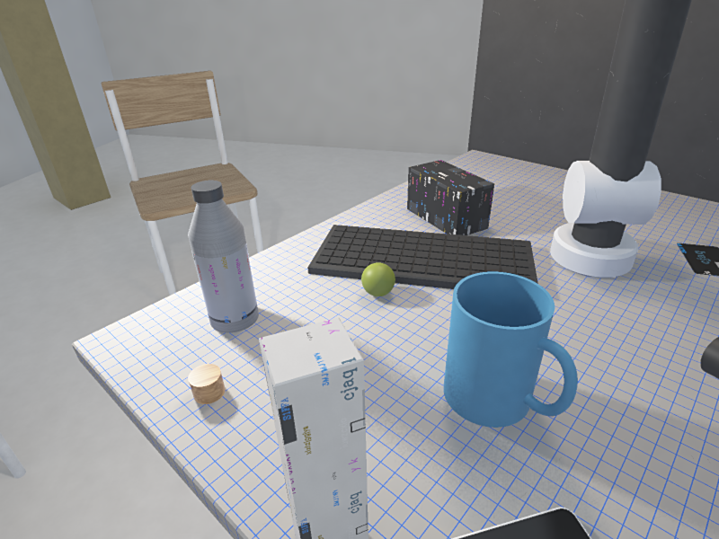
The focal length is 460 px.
Prompt: How far is the mug @ (501, 354) located from the ball @ (377, 279)?
Response: About 22.0 centimetres apart.

Prompt: Let me know the depth of the bottle @ (222, 260).
Response: I'd say 48.2 centimetres.

Prompt: From the camera's point of view, is the mug @ (501, 354) more than 20 centimetres away? True or false?
Response: True

Prompt: Tell me how far into the scene the ball @ (377, 279) sits, measured from the camera.
Response: Its depth is about 55.8 centimetres.

Prompt: Is it the case that the point at (189, 342) is closer to the camera than the box @ (320, 428)? True or false?
Response: False

Prompt: Depth comparison between the point at (476, 257) and the point at (548, 516): which is farther?
Response: It would be the point at (476, 257).

Prompt: How far does the point at (189, 342) sit from the box @ (320, 428)?
Response: Around 33.6 centimetres, point to point.

